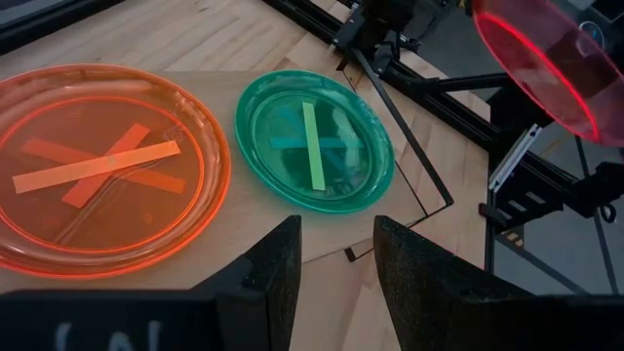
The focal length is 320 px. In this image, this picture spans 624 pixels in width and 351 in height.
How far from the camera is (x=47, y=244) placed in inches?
6.91

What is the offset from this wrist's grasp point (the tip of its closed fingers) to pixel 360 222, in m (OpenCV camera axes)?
(0.030, 0.020, 0.169)

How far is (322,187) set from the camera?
27.7 centimetres

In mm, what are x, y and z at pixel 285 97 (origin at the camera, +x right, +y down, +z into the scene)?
(-29, -81, 311)

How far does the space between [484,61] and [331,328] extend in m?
3.410

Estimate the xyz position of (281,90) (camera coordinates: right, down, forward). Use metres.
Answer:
(-0.032, -0.087, 0.309)

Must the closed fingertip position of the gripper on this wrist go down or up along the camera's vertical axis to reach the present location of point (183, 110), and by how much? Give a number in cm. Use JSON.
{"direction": "up", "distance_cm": 7.3}

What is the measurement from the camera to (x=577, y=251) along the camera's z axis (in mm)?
2337

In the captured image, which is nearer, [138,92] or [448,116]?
[138,92]

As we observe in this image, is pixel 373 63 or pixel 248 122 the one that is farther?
pixel 373 63

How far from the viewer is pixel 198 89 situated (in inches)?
11.02

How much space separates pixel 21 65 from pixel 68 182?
0.970 ft

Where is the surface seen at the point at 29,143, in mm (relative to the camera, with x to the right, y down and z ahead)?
(-182, -22, 200)

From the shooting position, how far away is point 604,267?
2.358 m

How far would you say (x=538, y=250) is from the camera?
2.157 m

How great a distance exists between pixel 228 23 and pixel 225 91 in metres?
0.354

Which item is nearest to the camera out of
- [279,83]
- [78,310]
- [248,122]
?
[78,310]

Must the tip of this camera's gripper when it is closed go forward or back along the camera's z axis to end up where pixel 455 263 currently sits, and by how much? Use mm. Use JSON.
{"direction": "back", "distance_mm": 39}

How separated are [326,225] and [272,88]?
0.462 ft

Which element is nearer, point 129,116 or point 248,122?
point 129,116

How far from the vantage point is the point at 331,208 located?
0.258 metres

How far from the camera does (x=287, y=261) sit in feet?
0.244

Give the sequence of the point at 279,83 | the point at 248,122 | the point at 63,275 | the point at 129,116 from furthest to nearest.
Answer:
the point at 279,83 > the point at 248,122 > the point at 129,116 > the point at 63,275

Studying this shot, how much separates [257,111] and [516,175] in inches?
27.08

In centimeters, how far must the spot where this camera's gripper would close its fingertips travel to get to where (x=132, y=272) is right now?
14.7

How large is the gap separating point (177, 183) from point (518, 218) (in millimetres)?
865

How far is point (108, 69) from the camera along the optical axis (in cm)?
23.5
